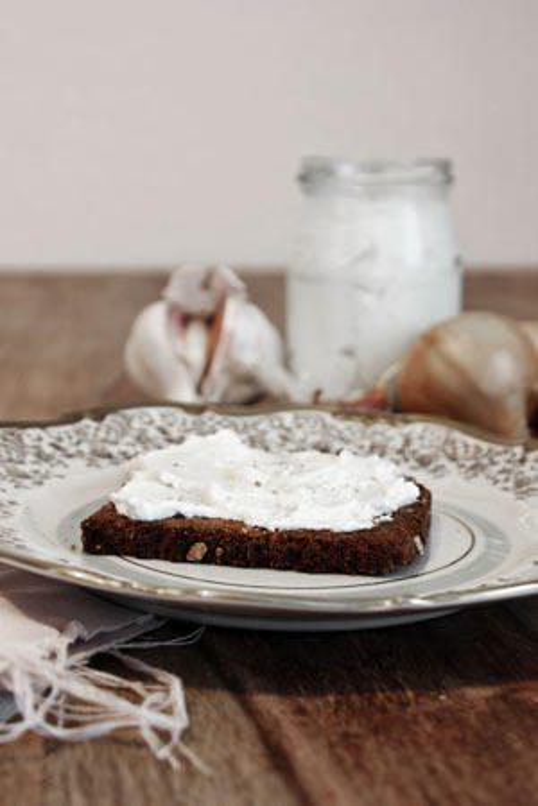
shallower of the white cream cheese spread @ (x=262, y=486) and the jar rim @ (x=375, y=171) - the white cream cheese spread
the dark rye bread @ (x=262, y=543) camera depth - 488 millimetres
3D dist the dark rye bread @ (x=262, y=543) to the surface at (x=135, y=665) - 52 millimetres
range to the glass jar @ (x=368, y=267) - 729 millimetres
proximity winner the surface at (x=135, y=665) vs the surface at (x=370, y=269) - the surface at (x=135, y=665)
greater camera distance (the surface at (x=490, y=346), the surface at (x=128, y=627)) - the surface at (x=490, y=346)
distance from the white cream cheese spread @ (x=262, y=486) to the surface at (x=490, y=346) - 194 millimetres
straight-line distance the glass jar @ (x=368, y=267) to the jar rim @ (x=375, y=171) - 41 millimetres
